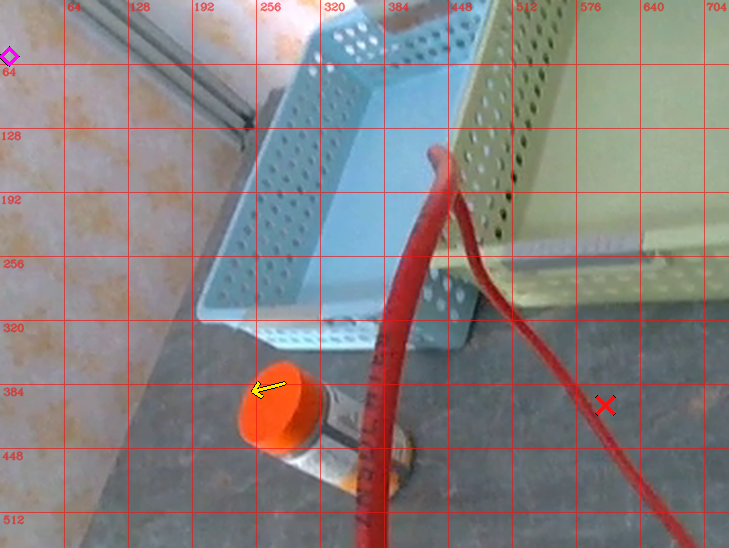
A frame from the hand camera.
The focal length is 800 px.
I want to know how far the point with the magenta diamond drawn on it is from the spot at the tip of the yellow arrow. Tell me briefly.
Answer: ~50.3 cm
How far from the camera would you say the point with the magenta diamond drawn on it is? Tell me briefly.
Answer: Looks like 78.9 cm.
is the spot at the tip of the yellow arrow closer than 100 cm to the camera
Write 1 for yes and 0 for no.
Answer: 1
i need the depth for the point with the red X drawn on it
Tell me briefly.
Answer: About 44.2 cm.
